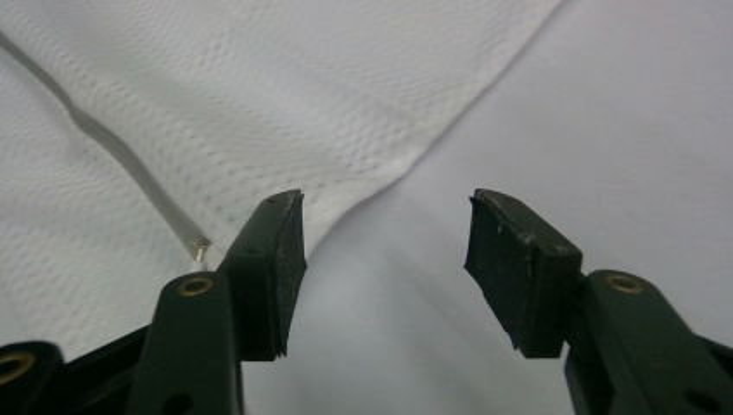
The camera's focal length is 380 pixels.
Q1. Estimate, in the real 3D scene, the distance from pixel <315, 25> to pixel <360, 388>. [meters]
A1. 0.185

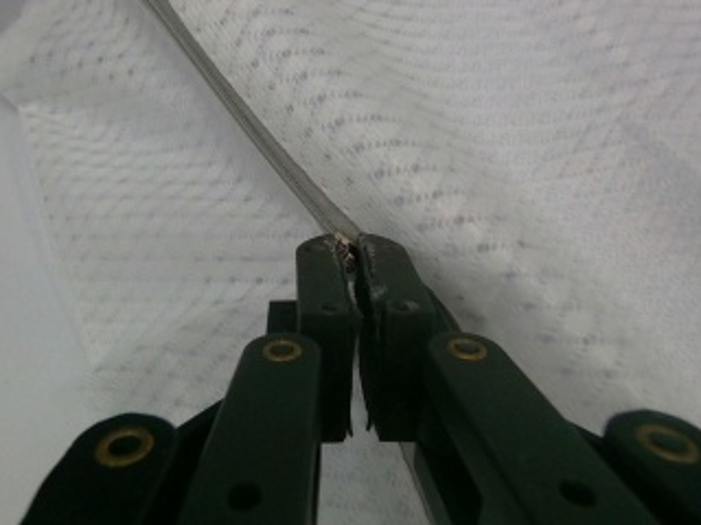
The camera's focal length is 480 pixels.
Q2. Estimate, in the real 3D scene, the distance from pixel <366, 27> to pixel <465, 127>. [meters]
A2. 0.047

